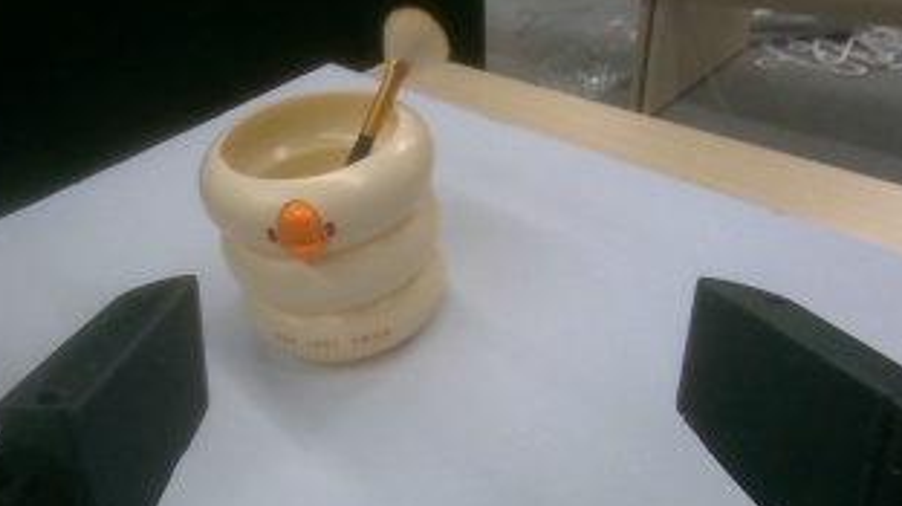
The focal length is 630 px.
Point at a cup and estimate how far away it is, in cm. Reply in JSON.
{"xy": [328, 224], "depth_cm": 24.0}
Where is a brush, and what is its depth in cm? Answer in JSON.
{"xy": [417, 41], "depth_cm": 27.6}
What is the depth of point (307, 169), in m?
0.314
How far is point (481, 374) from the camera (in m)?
0.283
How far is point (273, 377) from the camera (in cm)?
29.9
